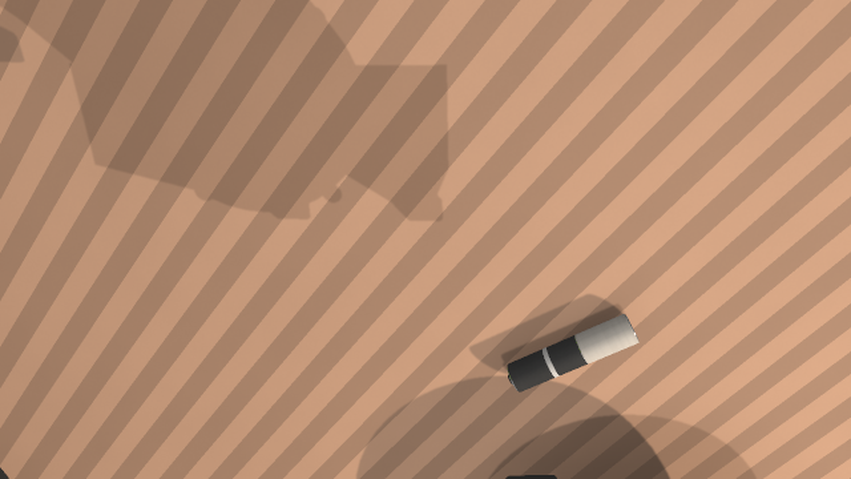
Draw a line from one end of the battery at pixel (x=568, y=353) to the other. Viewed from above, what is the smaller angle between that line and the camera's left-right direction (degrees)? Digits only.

30

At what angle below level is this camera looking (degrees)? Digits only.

66

